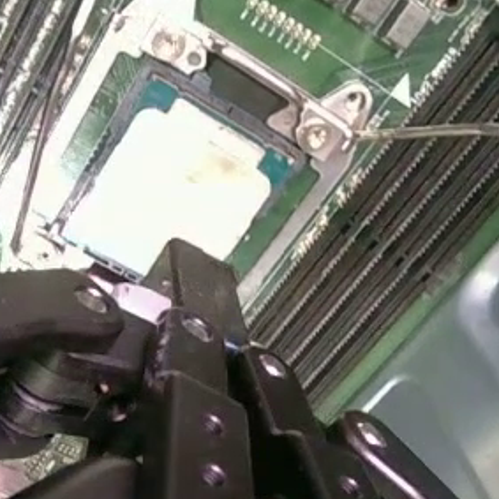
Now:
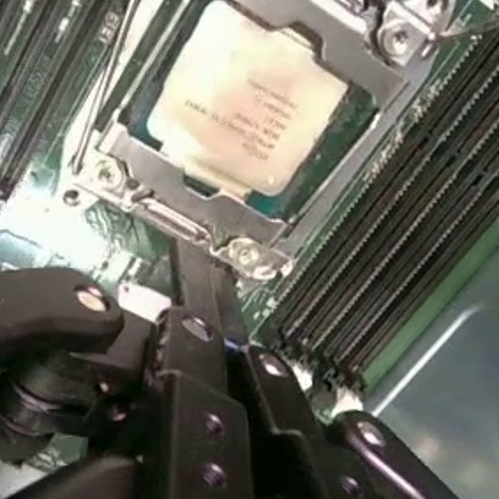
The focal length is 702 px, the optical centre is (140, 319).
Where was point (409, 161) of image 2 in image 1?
[333, 244]
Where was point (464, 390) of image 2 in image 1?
hidden
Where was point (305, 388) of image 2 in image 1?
hidden
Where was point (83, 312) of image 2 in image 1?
on the gripper
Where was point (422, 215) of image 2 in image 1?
[348, 292]
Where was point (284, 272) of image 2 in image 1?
hidden
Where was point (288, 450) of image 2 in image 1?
on the gripper
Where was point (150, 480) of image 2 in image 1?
on the gripper
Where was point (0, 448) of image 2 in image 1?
on the gripper
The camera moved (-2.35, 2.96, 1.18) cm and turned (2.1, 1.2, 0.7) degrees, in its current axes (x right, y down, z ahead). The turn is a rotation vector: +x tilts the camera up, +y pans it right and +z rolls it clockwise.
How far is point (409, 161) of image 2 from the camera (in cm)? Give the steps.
Same point in image 1: (333, 244)
Lens distortion: small
Without the rotation = (333, 244) rotated by (-2.1, -1.2, -0.7) degrees = (316, 268)
Disparity in y = 268 − 161 = 107 px
Pixels from centre = 268 − 319 = -51 px
Depth = (focal length × move down − pixels from centre × move ahead) ÷ disparity = (702 × 2.96 − (-51) × 1.18) ÷ 107 = (2077.92 − (-60.18)) ÷ 107 = 2138.1 ÷ 107 = 20.0 cm
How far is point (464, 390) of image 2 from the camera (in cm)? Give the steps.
Same point in image 1: hidden, so can't triangulate
Depth by eye ≈ 20.2 cm
